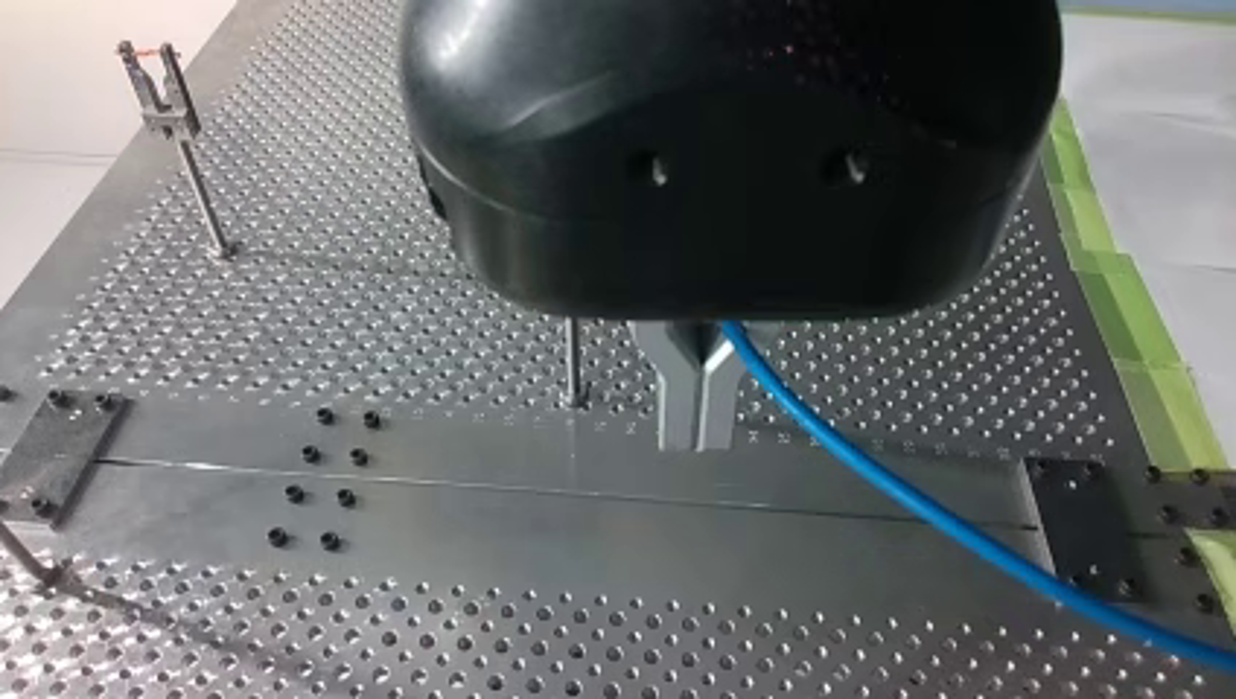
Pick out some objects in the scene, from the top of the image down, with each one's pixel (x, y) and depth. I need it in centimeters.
- metal post with fork: [176, 117], 58.5 cm
- thin metal rod: [220, 246], 67.0 cm
- thin metal rod: [572, 330], 55.0 cm
- thin metal rod: [7, 537], 45.9 cm

